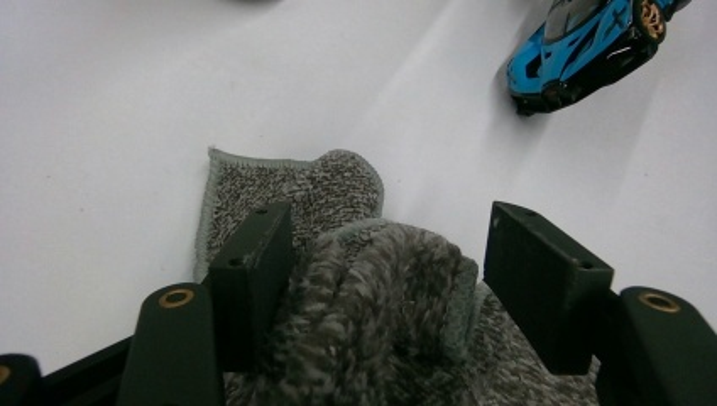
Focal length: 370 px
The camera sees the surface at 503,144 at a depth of 200 mm.
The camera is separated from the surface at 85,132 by 188 mm.
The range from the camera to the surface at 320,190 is 150 mm.
